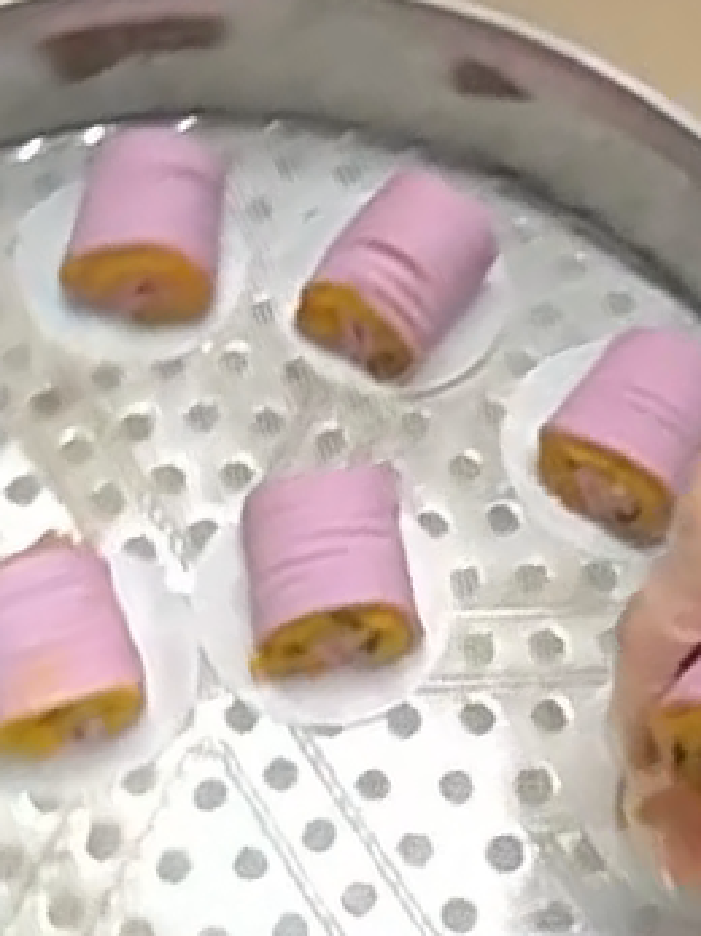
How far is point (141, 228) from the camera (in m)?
0.668
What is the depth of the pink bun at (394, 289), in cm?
67.3
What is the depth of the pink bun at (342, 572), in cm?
60.7
